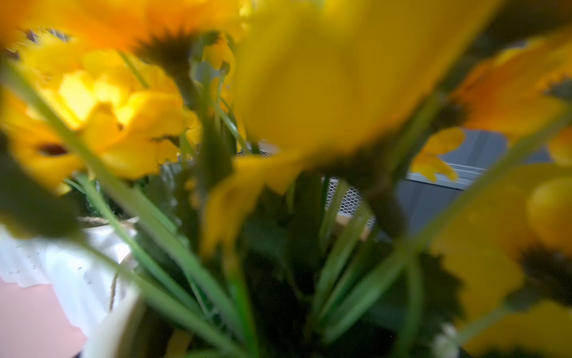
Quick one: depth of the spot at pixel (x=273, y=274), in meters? about 0.082 m
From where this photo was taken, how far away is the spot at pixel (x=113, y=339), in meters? about 0.077 m
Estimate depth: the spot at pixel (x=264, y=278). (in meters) about 0.082 m
